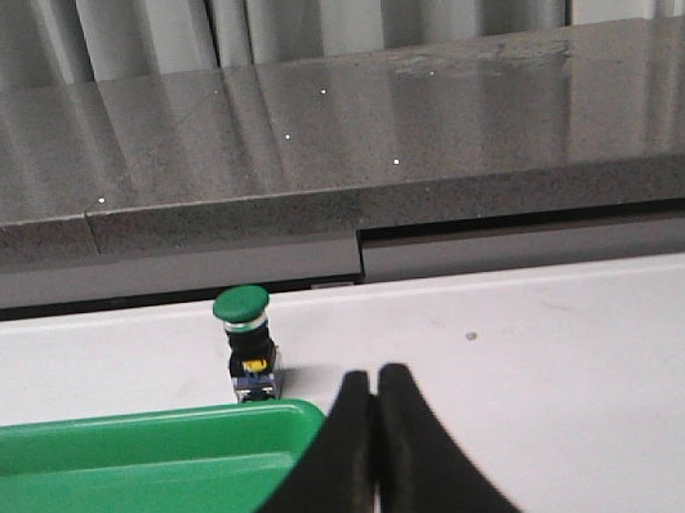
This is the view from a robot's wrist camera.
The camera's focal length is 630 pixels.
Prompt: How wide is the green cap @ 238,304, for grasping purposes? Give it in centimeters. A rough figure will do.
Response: roughly 4 cm

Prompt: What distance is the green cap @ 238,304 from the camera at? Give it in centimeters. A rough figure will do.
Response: roughly 42 cm

